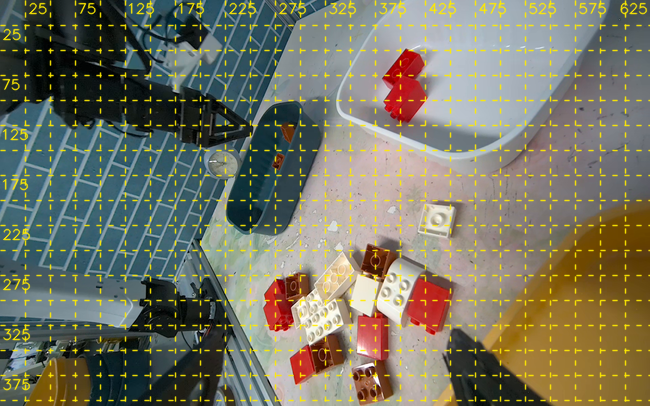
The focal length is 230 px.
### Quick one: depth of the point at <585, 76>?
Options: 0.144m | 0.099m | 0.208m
0.208m

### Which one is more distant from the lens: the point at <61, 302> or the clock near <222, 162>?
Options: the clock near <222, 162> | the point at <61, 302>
the clock near <222, 162>

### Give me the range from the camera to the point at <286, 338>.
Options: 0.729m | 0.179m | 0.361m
0.361m

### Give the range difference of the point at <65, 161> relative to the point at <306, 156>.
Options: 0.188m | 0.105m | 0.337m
0.105m

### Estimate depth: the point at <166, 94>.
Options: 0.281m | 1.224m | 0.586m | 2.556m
0.281m

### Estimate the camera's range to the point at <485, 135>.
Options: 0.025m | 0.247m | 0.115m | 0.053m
0.247m

